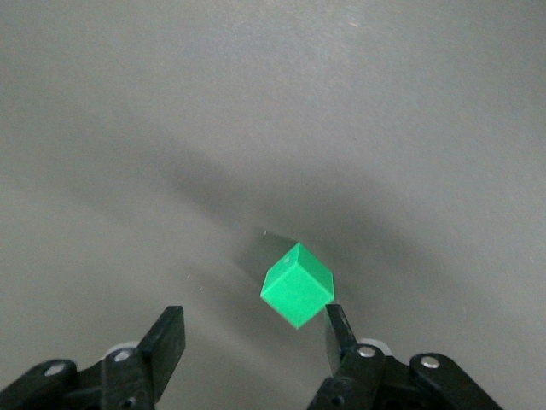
| sensor-to-point at column 218, row 146 distance | 22.9cm. |
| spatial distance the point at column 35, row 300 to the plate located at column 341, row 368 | No plate in this image. |
